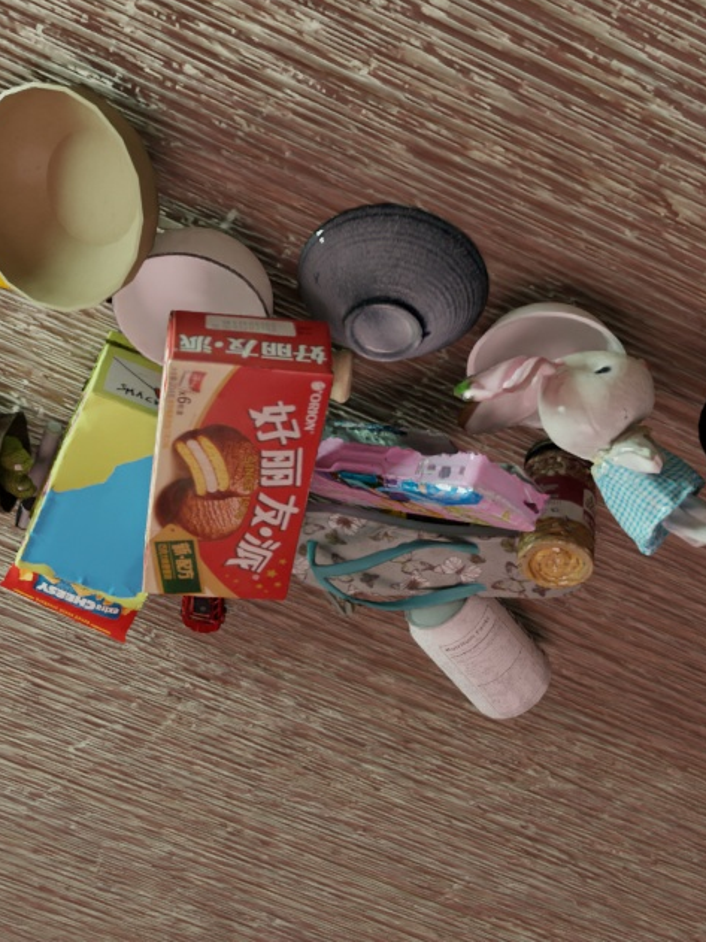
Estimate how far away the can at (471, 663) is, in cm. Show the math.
Edges: (428, 607), (526, 712)
Actual span ≈ 12.4 cm
Span in pixels = sqrt((526 - 428)^2 + (712 - 607)^2) = 144 px
Focal length ≈ 1370 px
Distance = focal length * actual span / span in pixels = 1370 * 12.4 / 144 = 118.0 cm
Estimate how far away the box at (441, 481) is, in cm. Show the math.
Edges: (316, 455), (545, 496)
Actual span ≈ 17.3 cm
Span in pixels = sqrt((545 - 316)^2 + (496 - 455)^2) = 233 px
Distance = focal length * actual span / span in pixels = 1370 * 17.3 / 233 = 101.7 cm
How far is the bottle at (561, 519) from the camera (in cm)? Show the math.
Edges: (552, 443), (550, 590)
Actual span ≈ 11.1 cm
Span in pixels = sqrt((552 - 550)^2 + (590 - 443)^2) = 147 px
Distance = focal length * actual span / span in pixels = 1370 * 11.1 / 147 = 103.4 cm
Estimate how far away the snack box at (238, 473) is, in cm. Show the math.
Edges: (253, 317), (225, 597)
Actual span ≈ 20.4 cm
Span in pixels = sqrt((253 - 225)^2 + (597 - 317)^2) = 281 px
Distance = focal length * actual span / span in pixels = 1370 * 20.4 / 281 = 99.5 cm
